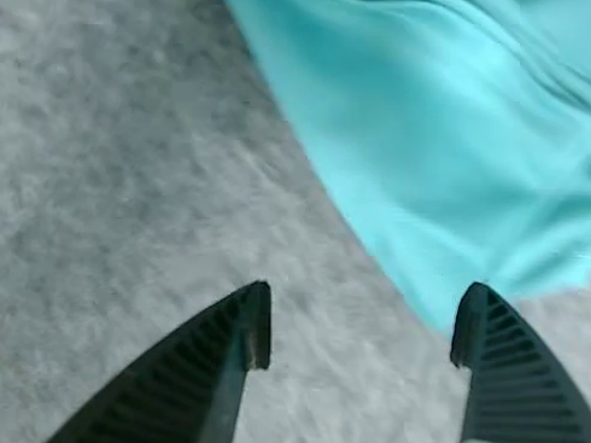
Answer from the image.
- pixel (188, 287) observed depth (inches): 7.2
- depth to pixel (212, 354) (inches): 4.1
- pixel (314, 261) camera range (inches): 7.3
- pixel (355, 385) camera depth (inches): 7.5
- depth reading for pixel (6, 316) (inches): 7.1
